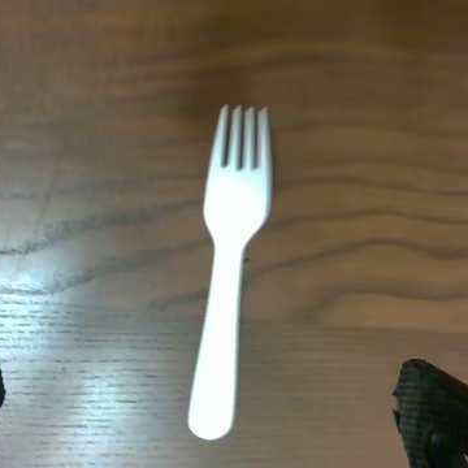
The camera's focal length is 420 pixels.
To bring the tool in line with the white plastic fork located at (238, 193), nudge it right.
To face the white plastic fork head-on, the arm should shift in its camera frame up.
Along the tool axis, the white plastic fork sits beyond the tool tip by 0.090 metres.
